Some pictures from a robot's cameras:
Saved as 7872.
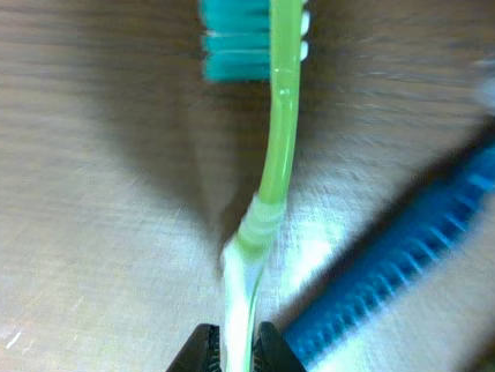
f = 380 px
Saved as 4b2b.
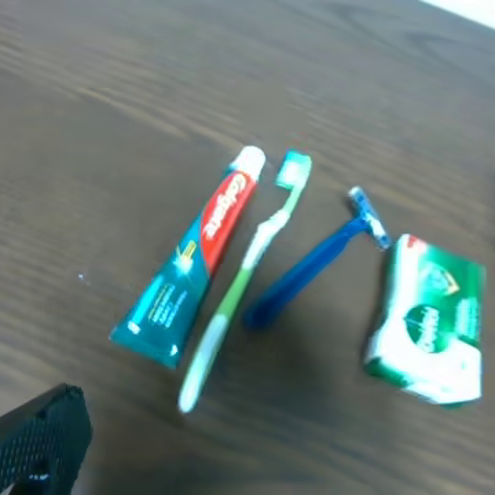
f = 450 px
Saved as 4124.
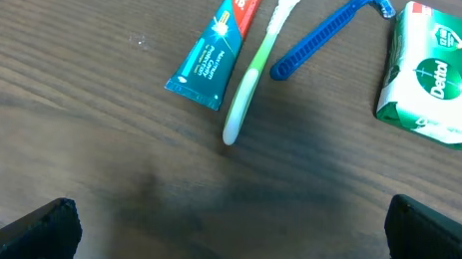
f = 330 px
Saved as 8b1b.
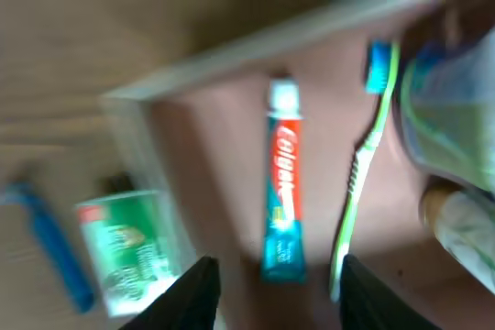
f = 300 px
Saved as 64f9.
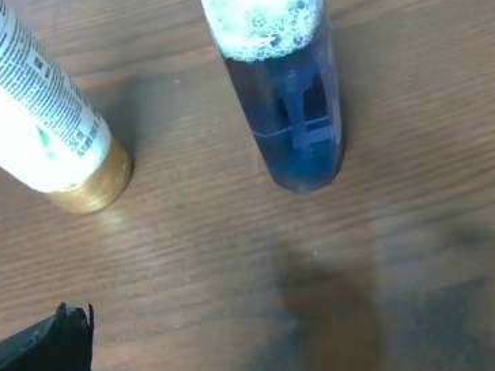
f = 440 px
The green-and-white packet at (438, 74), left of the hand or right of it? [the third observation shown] right
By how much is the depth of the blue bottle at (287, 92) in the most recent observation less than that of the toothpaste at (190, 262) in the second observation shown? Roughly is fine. 7 cm
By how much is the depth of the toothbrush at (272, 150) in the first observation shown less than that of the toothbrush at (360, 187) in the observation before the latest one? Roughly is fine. 13 cm
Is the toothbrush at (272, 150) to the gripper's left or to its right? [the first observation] right
